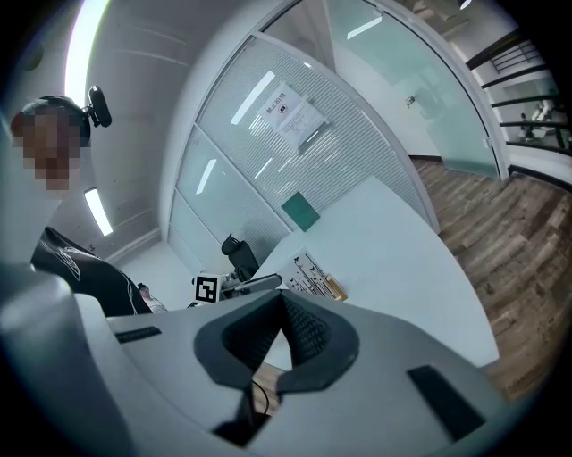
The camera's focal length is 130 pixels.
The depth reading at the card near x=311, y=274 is 1 ft.
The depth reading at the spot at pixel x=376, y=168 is 3 ft.
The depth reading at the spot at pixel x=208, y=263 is 8 ft.
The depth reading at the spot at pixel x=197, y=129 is 4 ft.
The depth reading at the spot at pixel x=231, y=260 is 5 ft.
